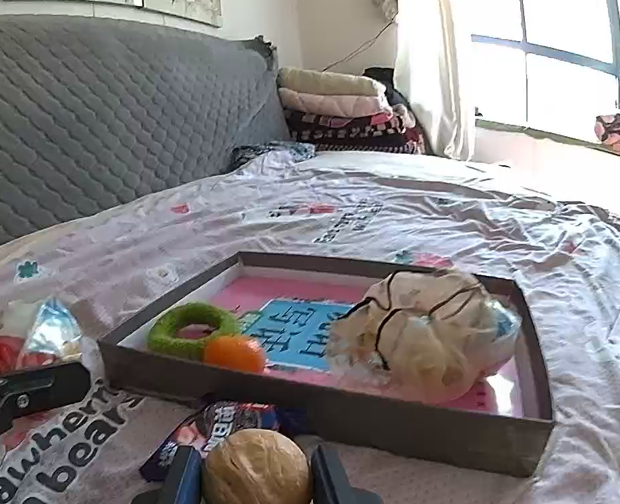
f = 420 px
the round brown walnut at column 257, row 480 distance from lens (cm): 9.5
far object point column 163, row 146 vs the grey cardboard tray at column 330, row 415: point column 163, row 146
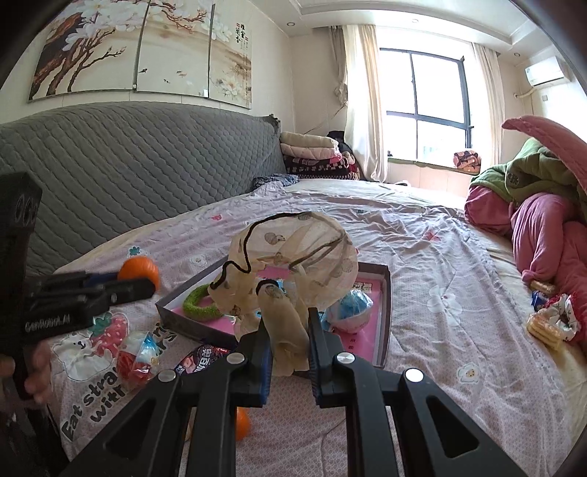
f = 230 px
the blue-white wrapped ball at column 349, row 308 distance from lens (cm): 23.2
far object the small orange at column 242, row 422 vs the beige drawstring cloth bag at column 294, row 257: small orange
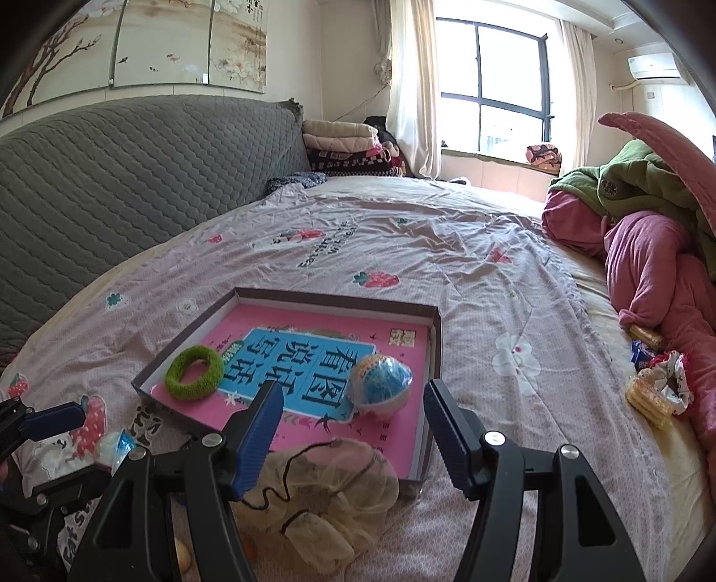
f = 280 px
the blue-and-white egg toy at column 381, row 381 distance from lens (cm): 19.9
far object point column 441, row 203 vs point column 299, row 357: point column 441, row 203
